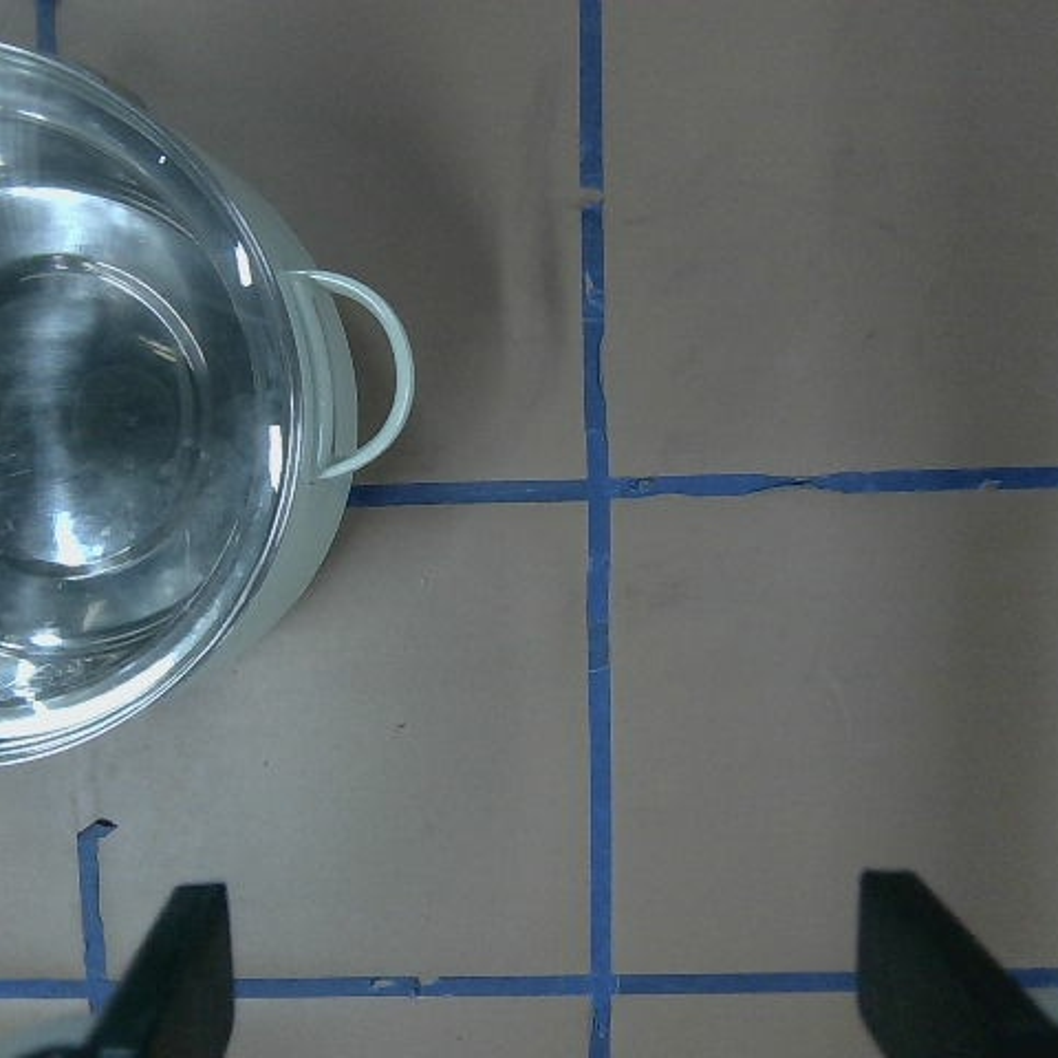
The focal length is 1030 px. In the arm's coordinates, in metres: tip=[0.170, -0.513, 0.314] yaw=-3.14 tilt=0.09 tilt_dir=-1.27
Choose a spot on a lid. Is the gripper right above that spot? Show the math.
Lid: pixel (27, 402)
Where the gripper would land: (507, 633)
Error right in the image ≈ -0.173 m
Error up in the image ≈ 0.101 m
Image right, in the arm's axes = (cos(yaw), sin(yaw)) = (cos(-3.14), sin(-3.14)) = (-1.000, -0.002)
Image up, in the arm's axes = (-sin(yaw), cos(yaw)) = (0.002, -1.000)
Move = error right * image right + error up * image up = -0.173 * (-1.000, -0.002) + 0.101 * (0.002, -1.000) = (0.173, -0.101) m
New position = tip + move = (0.170, -0.513) + (0.173, -0.101) = (0.343, -0.614) m
Distance to move = sqrt(0.173^2 + (-0.101)^2) = 0.200 m
Lined up (within 0.02 m)? 0.200 >= 0.02, so no
